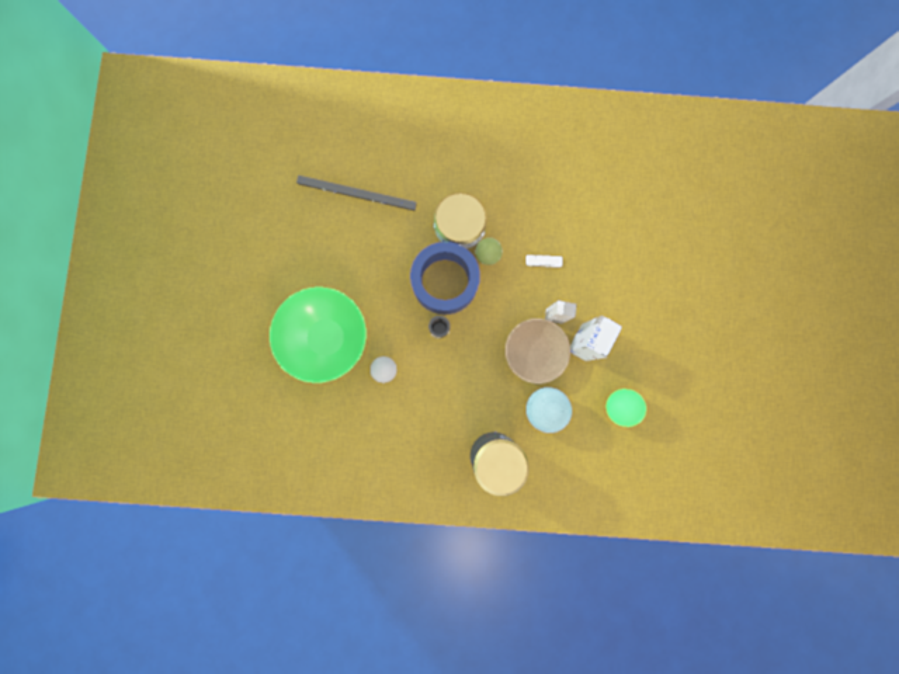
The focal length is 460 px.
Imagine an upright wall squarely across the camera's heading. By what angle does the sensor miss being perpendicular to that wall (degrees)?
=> ~6°
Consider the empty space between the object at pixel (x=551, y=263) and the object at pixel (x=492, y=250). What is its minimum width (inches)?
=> ~2 inches
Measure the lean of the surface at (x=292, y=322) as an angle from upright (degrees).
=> ~50°
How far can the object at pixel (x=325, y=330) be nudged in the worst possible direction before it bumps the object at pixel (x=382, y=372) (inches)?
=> ~1 inch
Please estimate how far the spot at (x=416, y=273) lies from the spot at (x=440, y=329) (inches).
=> ~4 inches
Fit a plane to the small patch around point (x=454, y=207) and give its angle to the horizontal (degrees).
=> ~0°
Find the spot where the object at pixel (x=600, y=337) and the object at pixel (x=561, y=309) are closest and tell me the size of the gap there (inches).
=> ~1 inch
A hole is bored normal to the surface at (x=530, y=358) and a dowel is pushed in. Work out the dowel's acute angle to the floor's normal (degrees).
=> ~2°
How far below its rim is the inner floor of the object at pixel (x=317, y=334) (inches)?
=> ~2 inches
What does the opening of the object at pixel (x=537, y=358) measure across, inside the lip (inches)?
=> ~4 inches
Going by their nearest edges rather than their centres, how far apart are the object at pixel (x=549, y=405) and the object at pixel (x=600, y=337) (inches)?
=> ~3 inches
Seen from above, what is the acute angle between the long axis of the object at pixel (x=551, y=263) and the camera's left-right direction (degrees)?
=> ~2°
